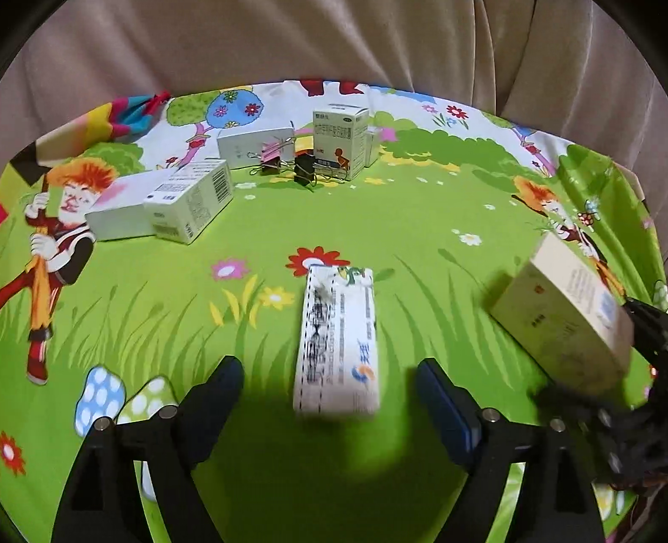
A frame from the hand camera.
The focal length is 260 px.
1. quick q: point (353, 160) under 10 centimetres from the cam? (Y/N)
N
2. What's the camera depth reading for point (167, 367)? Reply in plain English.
About 11.5 centimetres from the camera.
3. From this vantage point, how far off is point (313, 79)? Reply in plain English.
It's roughly 35.9 centimetres from the lens.
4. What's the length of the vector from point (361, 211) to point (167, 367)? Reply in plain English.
Around 17.8 centimetres, point to point.
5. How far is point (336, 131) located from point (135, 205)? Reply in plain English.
Estimated: 18.0 centimetres.
